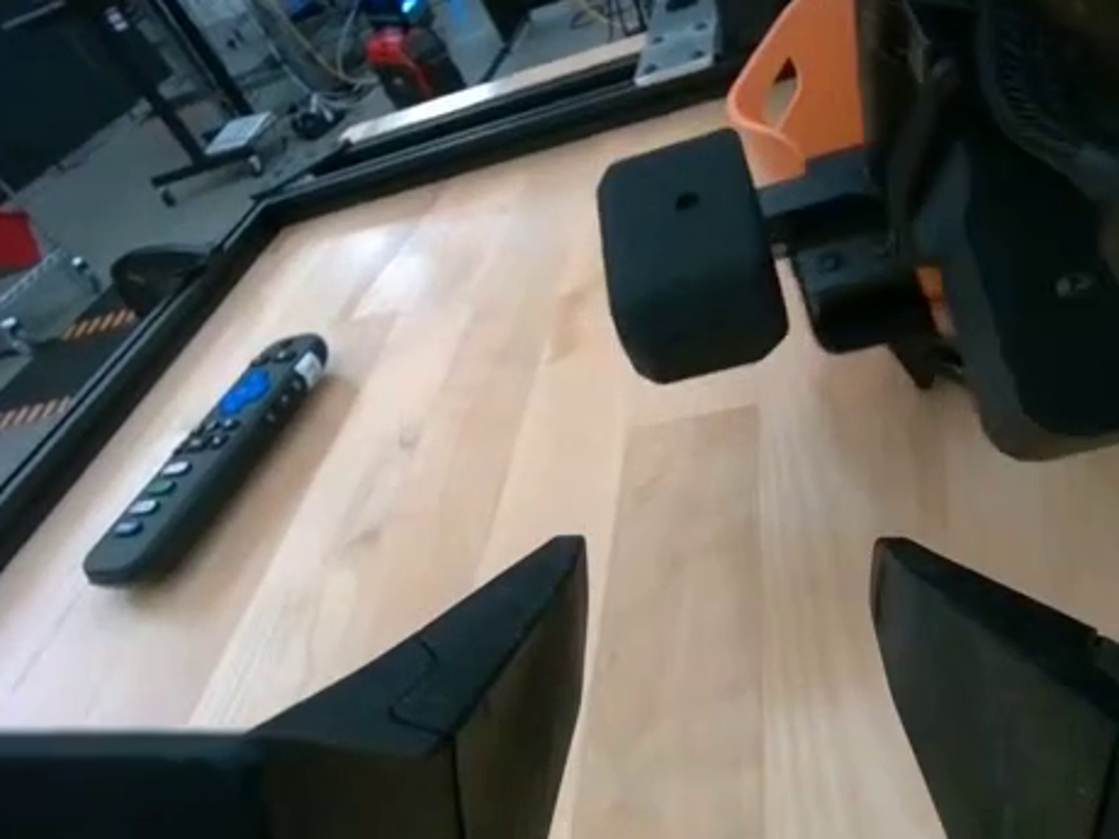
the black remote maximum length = 13 centimetres
